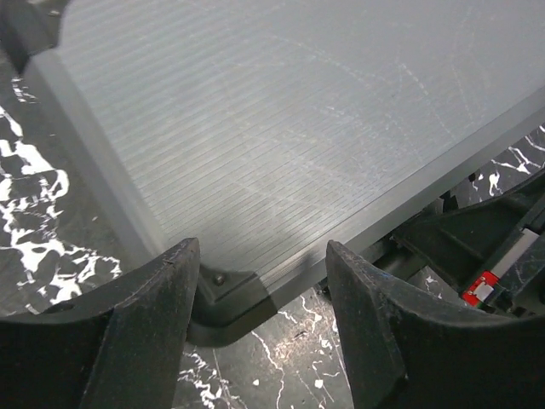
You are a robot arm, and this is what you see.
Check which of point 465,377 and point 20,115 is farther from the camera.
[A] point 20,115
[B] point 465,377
[A]
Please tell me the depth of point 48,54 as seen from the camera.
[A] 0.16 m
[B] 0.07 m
[A]
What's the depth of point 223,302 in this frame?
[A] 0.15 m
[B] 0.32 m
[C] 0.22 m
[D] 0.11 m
[A]
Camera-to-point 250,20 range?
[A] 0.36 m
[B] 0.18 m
[B]
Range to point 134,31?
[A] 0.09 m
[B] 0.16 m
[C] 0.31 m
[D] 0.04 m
[B]
